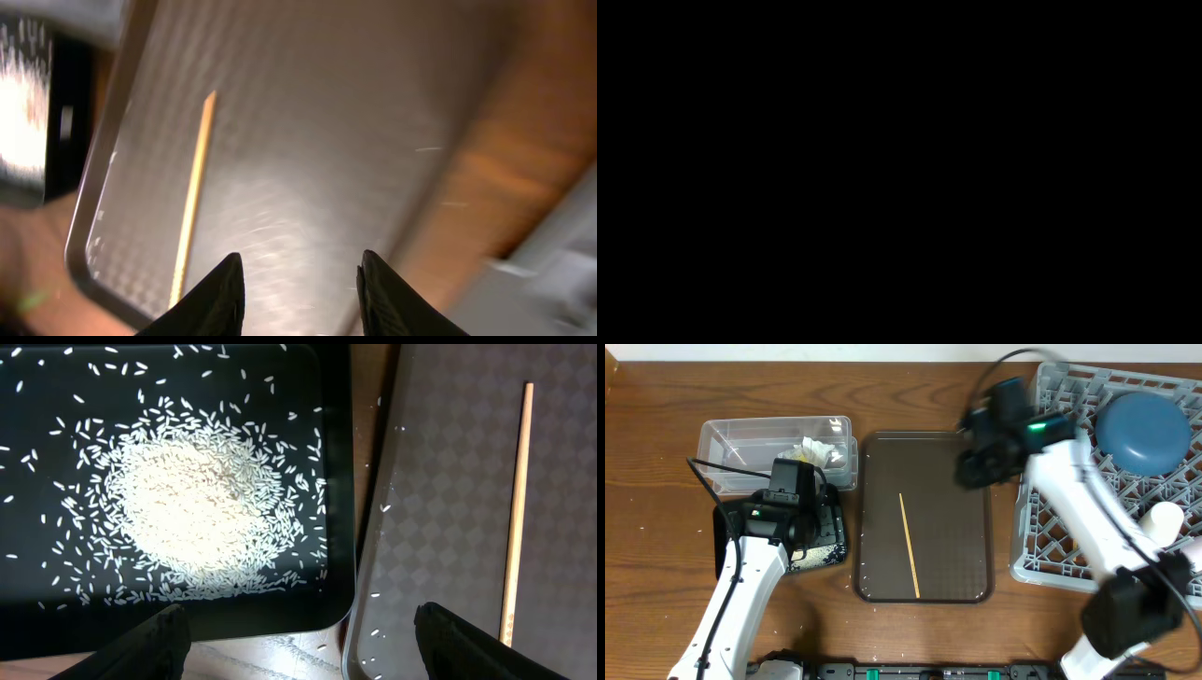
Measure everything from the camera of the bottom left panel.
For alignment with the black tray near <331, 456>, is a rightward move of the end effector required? Yes
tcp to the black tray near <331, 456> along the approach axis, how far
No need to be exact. About 13 centimetres, forward only.
